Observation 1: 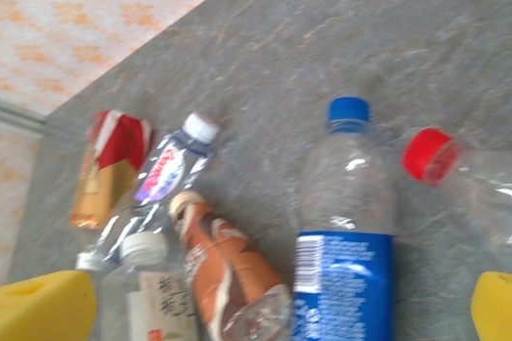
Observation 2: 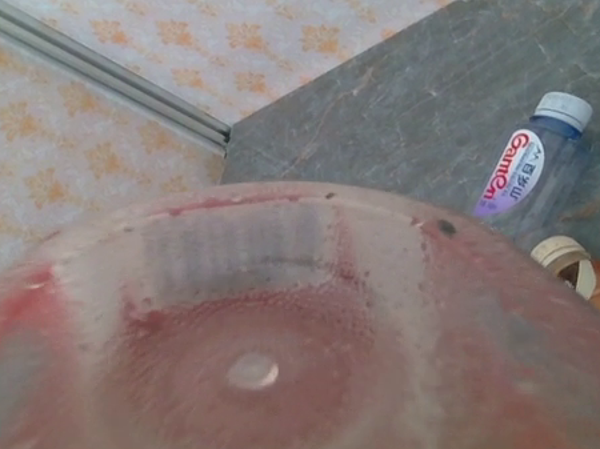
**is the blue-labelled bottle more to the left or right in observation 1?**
right

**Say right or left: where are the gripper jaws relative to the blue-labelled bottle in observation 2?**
left

